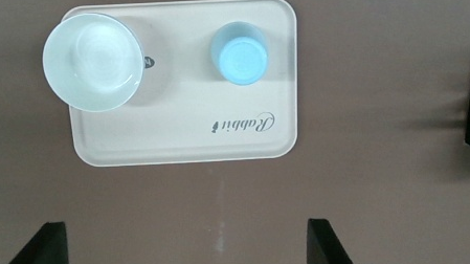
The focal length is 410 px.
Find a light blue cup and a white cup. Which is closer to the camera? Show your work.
Light blue cup: pixel (240, 59), depth ≈ 45.2 cm
White cup: pixel (93, 55), depth ≈ 51.9 cm
Depths: 45.2 < 51.9
Closer: light blue cup
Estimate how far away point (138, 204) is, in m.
0.584
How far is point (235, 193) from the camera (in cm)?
58.4
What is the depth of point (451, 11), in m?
0.537
